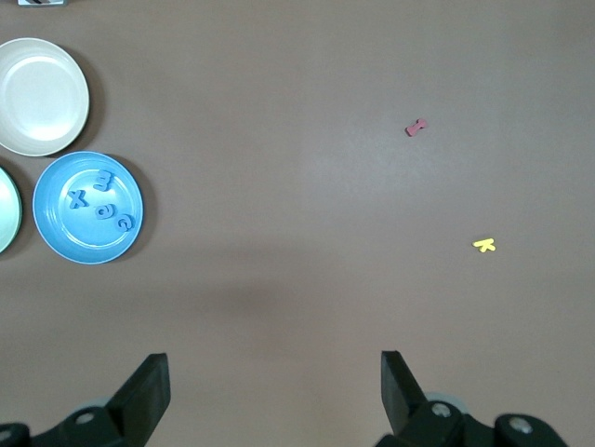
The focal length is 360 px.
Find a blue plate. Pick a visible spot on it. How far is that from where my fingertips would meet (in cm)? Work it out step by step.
Where the fingertips would meet: pixel (275, 356), depth ≈ 16.4 cm
Blue plate: pixel (87, 200), depth ≈ 64.9 cm
Ahead = object depth − fingertip depth = 64.9 − 16.4 = 48.5 cm
Right of the fingertips ≈ -37.4 cm
Down from the fingertips ≈ -10.4 cm
Distance = √(ahead² + right² + down²) = √(48.5² + (-37.4)² + (-10.4)²) = 62.1 cm
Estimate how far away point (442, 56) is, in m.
0.603
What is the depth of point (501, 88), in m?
0.603
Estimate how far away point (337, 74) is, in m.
0.614
